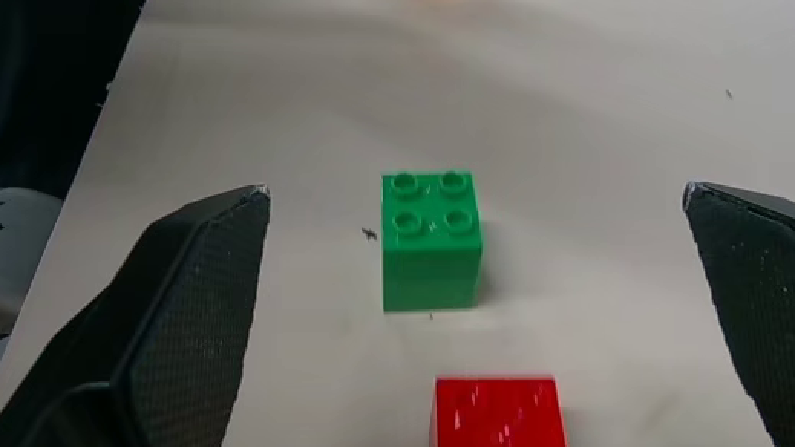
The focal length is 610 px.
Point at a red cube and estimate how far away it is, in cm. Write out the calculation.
Location: (498, 432)
Opposite edges: (432, 441), (564, 441)
Size in pixels = 564 − 432 = 132 px
True size ≈ 3.1 cm
Depth = focal length × true size ÷ size in pixels = 610 × 3.1 ÷ 132 = 14.3 cm
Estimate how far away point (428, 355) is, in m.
0.189
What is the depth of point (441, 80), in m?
0.282
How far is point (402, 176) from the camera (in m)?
0.192
